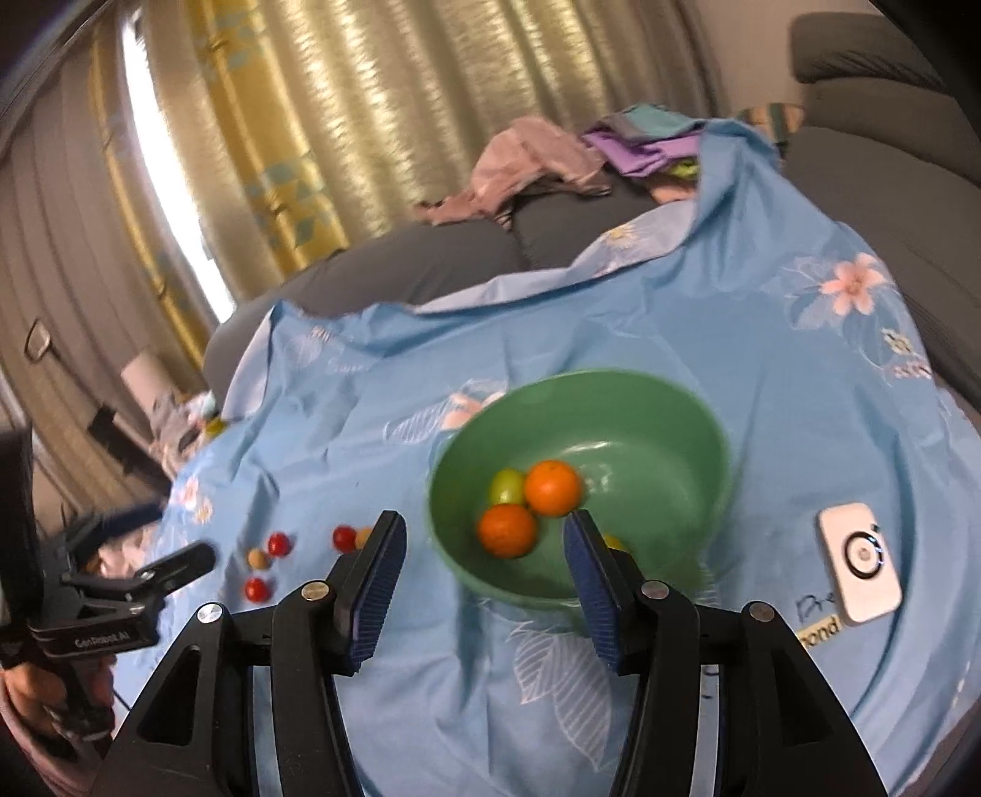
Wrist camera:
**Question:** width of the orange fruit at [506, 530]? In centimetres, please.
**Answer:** 4.4 centimetres

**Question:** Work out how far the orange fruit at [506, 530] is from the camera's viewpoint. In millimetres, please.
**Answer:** 267 millimetres

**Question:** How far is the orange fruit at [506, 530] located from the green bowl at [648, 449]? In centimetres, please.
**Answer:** 13.6 centimetres

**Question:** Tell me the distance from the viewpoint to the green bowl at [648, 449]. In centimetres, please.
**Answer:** 29.5 centimetres

